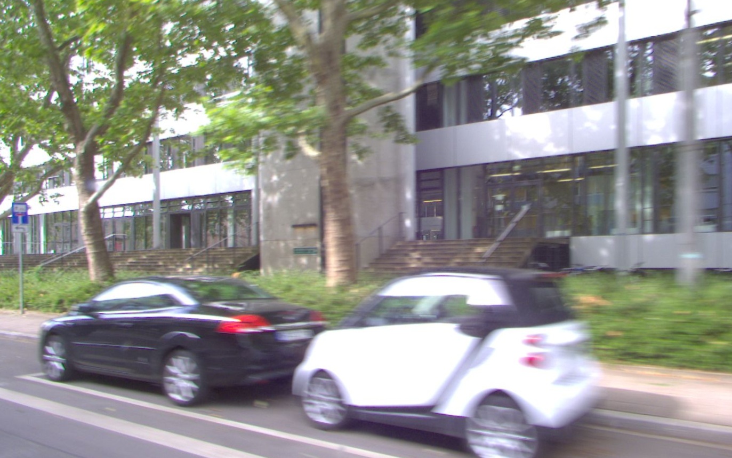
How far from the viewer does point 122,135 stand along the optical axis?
14645 millimetres

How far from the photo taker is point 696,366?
247 inches

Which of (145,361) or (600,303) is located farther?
(600,303)

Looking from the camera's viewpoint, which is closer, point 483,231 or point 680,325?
point 680,325

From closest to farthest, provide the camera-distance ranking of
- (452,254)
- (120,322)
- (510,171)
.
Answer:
(120,322) → (452,254) → (510,171)

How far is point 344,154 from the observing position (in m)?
10.4

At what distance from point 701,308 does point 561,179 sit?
26.1m

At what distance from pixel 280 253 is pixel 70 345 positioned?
48.6ft

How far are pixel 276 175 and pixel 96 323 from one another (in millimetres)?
15578

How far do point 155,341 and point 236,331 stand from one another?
1.17 m

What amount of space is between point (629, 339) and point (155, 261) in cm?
2372

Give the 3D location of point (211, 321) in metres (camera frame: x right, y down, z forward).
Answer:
(-1.69, 0.98, 5.96)

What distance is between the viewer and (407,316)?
16.5 feet

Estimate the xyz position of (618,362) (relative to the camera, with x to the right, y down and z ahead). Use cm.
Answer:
(350, 177, 685)

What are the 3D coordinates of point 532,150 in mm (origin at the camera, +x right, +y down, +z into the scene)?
(6711, -3029, 20689)

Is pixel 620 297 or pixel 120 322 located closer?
pixel 120 322

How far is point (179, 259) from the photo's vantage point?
1009 inches

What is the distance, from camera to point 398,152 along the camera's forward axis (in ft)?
66.0

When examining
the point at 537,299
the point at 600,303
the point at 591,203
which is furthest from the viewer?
the point at 591,203

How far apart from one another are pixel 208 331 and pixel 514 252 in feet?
38.3

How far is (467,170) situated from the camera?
77.0ft

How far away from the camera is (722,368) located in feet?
19.9

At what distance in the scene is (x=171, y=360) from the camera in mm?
6129
